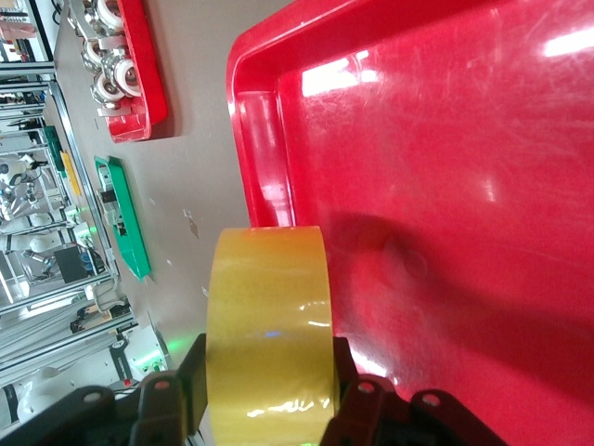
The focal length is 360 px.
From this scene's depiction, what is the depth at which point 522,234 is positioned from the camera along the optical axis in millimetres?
144

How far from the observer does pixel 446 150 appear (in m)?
0.160

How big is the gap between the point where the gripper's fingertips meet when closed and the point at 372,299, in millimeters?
91

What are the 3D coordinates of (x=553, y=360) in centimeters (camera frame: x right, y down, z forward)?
(10.6, 5.6, 14.8)

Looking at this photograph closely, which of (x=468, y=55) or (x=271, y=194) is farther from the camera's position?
(x=271, y=194)

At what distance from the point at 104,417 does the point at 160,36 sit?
426 millimetres

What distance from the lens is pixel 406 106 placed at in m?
0.170

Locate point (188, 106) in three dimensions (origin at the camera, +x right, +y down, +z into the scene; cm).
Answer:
(-12.4, -13.2, 40.1)

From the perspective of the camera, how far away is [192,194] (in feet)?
1.585

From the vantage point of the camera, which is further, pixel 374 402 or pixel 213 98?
pixel 213 98

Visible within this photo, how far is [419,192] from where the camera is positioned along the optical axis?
179mm

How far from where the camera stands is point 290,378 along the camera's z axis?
0.456 ft

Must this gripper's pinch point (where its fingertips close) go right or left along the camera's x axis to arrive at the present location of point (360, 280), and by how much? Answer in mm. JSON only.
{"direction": "right", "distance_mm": 51}

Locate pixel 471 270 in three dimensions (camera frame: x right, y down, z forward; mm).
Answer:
(81, 22, 168)

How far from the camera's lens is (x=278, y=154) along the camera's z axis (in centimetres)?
26.4

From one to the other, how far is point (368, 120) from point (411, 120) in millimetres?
28

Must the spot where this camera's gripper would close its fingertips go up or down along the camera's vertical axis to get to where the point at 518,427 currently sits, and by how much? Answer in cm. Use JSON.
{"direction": "down", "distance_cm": 3.8}

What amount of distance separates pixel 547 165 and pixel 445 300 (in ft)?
0.272

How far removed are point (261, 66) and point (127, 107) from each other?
47.3 centimetres

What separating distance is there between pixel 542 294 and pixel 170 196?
534 mm

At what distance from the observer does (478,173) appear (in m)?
0.152

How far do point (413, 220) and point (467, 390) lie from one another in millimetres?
95

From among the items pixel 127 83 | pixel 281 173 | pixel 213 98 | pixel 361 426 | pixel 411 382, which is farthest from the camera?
pixel 127 83

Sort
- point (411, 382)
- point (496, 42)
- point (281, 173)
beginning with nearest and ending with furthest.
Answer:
point (496, 42)
point (411, 382)
point (281, 173)

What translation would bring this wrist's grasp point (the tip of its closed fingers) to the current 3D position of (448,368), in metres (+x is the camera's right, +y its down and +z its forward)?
(0.093, 0.019, 0.032)

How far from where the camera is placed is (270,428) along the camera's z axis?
0.142 meters
